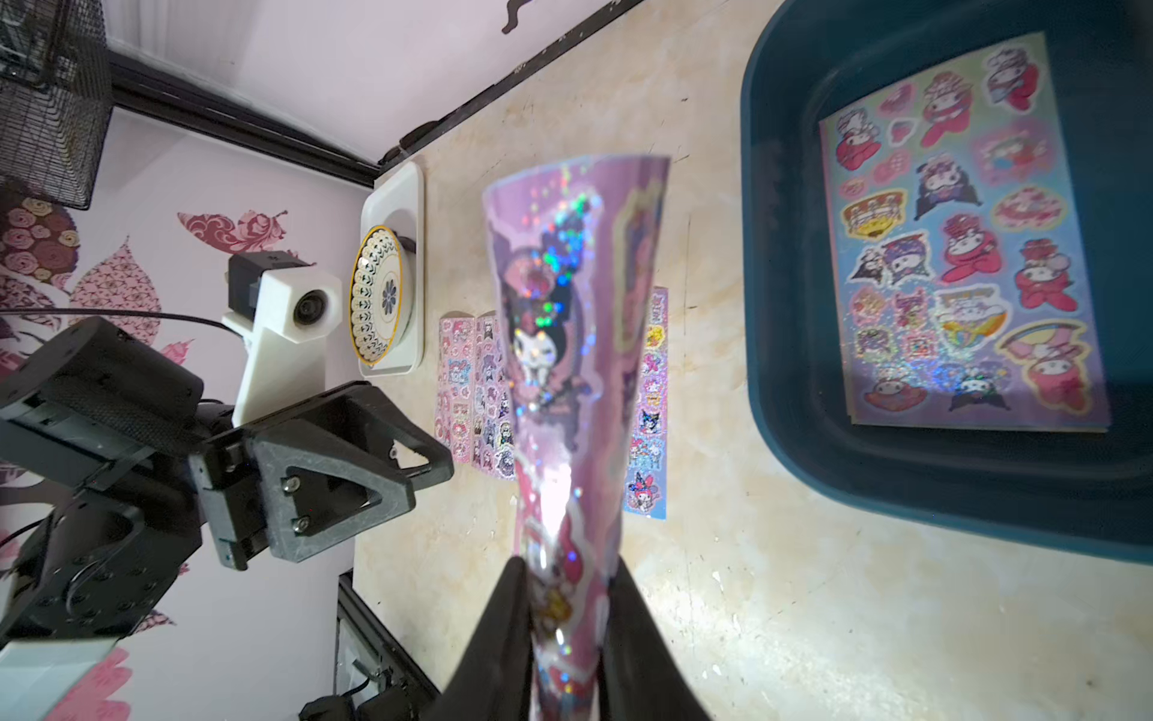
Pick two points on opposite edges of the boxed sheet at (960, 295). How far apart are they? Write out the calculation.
Real size ≈ 17.3 cm
Edge pixels: (928, 69), (980, 427)
Size in pixels = √((980 - 928)² + (427 - 69)²) = 362 px
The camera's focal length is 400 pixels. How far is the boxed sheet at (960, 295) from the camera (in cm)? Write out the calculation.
Distance from the camera = focal length × real size / size in pixels = 400 × 17.3 / 362 = 19.1 cm
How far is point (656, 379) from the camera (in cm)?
32.1
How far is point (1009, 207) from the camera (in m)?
0.19
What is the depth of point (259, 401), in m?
0.22
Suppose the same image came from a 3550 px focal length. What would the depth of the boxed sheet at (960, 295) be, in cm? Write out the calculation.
Distance from the camera = focal length × real size / size in pixels = 3550 × 17.3 / 362 = 169.7 cm
